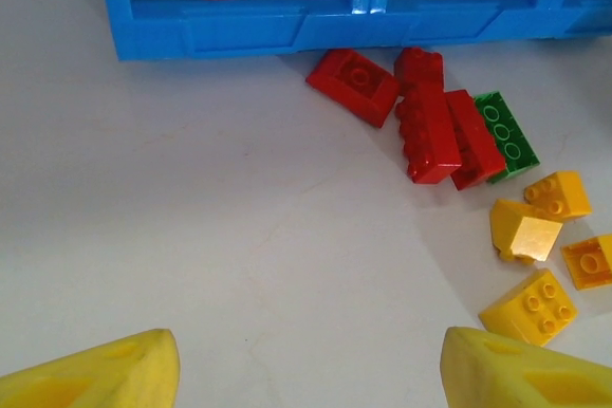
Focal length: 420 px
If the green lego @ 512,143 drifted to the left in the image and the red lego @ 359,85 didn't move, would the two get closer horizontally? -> yes
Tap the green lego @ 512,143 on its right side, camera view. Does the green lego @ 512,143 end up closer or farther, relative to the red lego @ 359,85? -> closer
